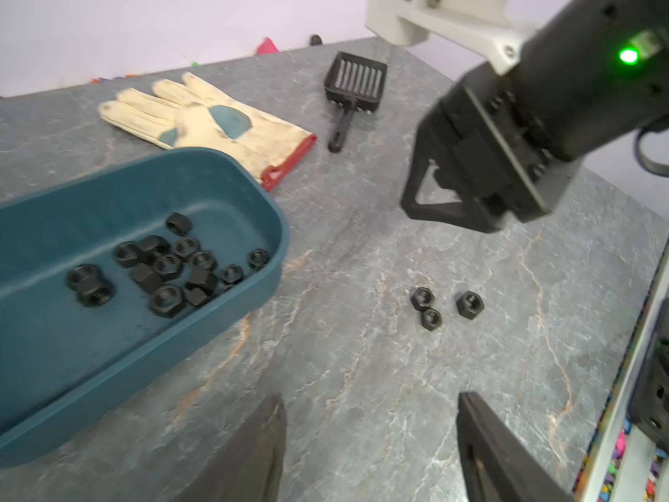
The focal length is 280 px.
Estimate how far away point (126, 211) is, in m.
0.26
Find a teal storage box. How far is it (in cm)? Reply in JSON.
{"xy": [56, 359], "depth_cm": 21.2}
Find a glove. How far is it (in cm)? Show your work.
Position in the image: (193, 116)
Endpoints: (129, 88), (294, 165)
Apparent span = sqrt((294 - 129)^2 + (165 - 88)^2) = 182 px
Real span: about 25.3 cm
Depth = focal length * real span / apparent span = 280 * 25.3 / 182 = 38.9 cm
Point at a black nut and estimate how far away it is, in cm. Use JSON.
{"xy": [469, 304], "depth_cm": 30.2}
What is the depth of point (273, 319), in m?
0.26
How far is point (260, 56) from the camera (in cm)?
53.2
